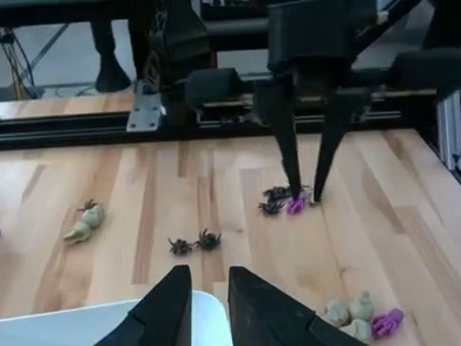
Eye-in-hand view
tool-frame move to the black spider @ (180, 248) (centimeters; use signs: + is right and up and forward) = -0.5, -12.9, 30.2
